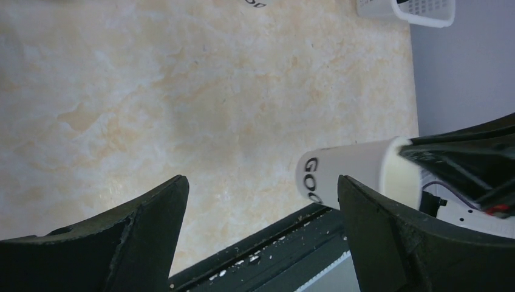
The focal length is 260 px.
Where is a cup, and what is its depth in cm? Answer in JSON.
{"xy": [369, 161], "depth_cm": 23.3}
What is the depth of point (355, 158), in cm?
24.7
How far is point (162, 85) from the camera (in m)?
0.359
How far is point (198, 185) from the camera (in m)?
0.396
